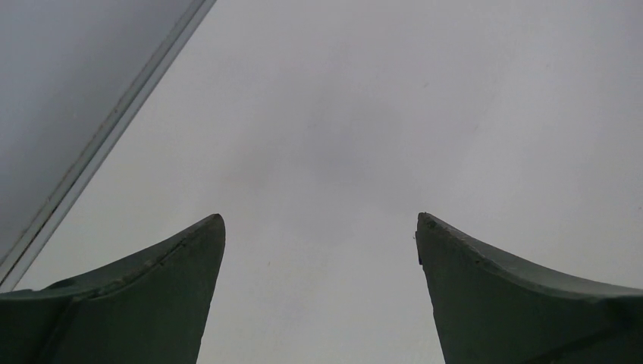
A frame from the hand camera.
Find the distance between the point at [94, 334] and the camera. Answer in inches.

2.6in

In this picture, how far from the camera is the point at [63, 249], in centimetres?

27.2cm

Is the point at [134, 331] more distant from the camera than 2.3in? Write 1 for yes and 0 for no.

1

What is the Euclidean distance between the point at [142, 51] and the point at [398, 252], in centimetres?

33.8cm

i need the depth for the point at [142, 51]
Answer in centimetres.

35.2cm

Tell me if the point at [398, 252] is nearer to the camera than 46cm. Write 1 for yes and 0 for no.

1

